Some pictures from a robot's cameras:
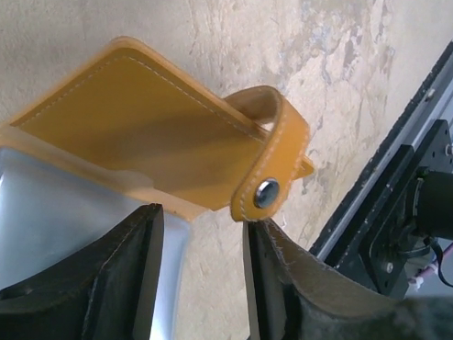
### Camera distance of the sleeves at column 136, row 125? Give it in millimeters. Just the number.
127

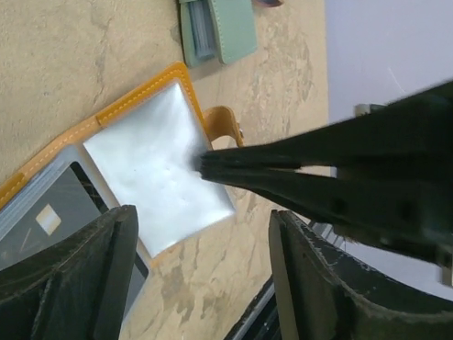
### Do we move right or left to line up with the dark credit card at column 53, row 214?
left

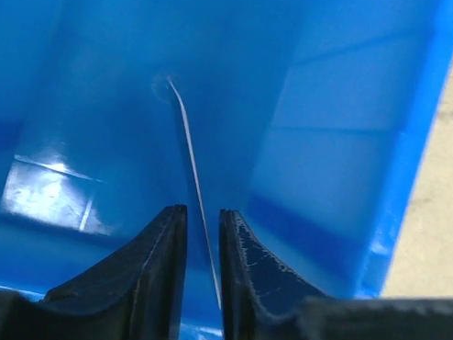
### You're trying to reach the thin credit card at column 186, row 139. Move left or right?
left

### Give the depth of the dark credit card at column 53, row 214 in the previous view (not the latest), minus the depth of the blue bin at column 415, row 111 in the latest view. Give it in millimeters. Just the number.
41

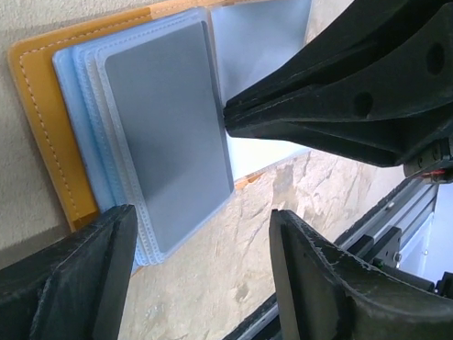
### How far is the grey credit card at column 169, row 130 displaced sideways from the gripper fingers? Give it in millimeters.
left 14

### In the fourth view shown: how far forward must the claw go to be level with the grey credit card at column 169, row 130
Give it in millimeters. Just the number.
32

